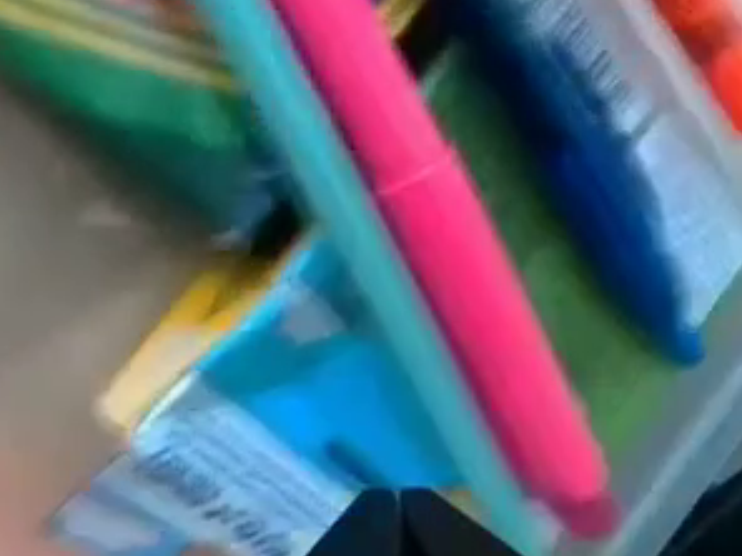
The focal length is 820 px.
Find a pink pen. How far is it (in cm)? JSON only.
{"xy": [434, 214], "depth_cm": 10.4}
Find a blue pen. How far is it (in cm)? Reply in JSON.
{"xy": [600, 191], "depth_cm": 12.6}
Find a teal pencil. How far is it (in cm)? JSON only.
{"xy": [256, 38], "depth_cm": 9.5}
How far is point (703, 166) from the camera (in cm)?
14.0
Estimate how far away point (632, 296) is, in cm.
13.9
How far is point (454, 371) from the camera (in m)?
0.113
